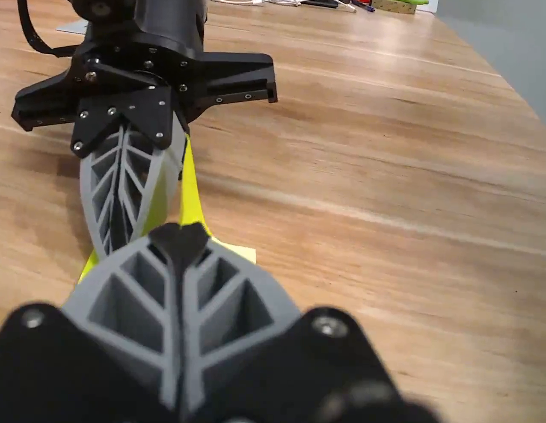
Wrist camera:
Input: distance camera pixel column 232, row 124
Output: 33.5cm
Input: Looking at this photo, is pixel column 310, row 61 farther from the camera than pixel column 447, row 364?
Output: yes
Input: When you look at this picture and think about how far things are from the camera, which would you say is nearer, pixel column 353, row 4 or pixel column 83, row 67?
Output: pixel column 83, row 67
Input: Say how much deeper pixel column 509, row 97 sits than pixel column 434, row 252.
Output: 28.0cm
